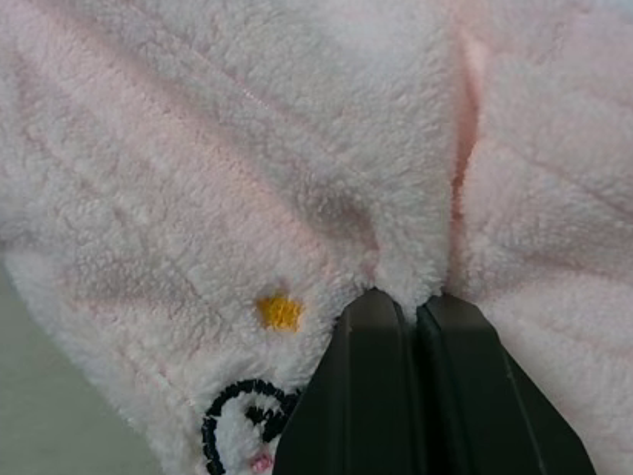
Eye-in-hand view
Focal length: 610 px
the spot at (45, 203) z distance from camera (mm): 104
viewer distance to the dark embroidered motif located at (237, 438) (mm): 93
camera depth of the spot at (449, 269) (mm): 92
